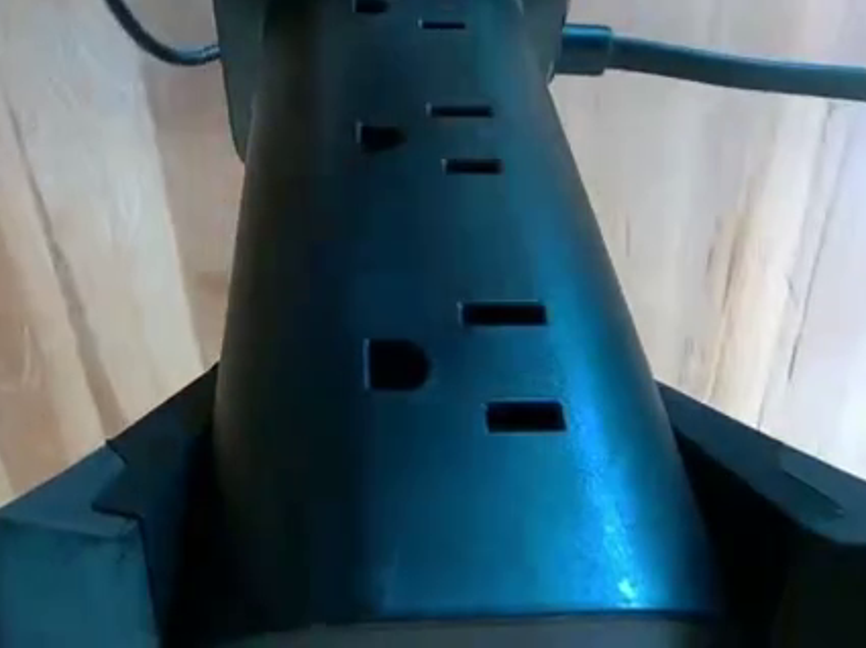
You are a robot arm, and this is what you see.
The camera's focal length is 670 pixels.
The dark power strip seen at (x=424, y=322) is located 3.9 cm from the end effector's fingertips.
